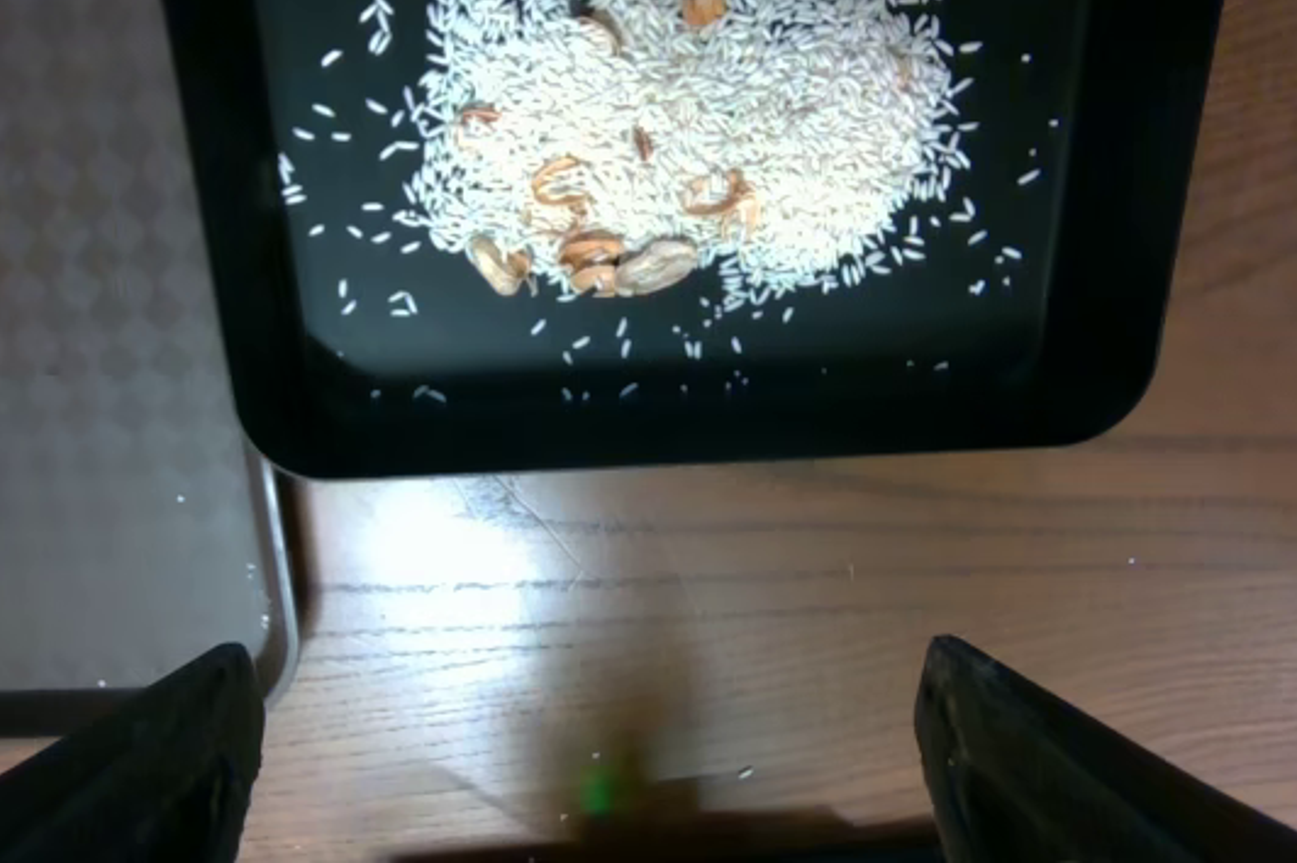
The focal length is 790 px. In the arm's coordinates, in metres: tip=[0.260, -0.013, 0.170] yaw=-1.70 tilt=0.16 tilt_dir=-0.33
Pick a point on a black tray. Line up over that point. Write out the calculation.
Black tray: at (913, 366)
Where the gripper would land: (559, 379)
Error right in the image ≈ 0.120 m
Error up in the image ≈ 0.005 m
Image right, in the arm's axes = (cos(yaw), sin(yaw)) = (cos(-1.70), sin(-1.70)) = (-0.129, -0.992)
Image up, in the arm's axes = (-sin(yaw), cos(yaw)) = (0.992, -0.129)
Move = error right × image right + error up × image up = 0.120 × (-0.129, -0.992) + 0.005 × (0.992, -0.129) = (-0.011, -0.120) m
Goal = tip + move = (0.260, -0.013) + (-0.011, -0.120) = (0.249, -0.133) m
Distance to move = √((-0.011)² + (-0.120)²) = 0.121 m
Lined up before the move (within 0.02 m)? 0.121 ≥ 0.02, so no
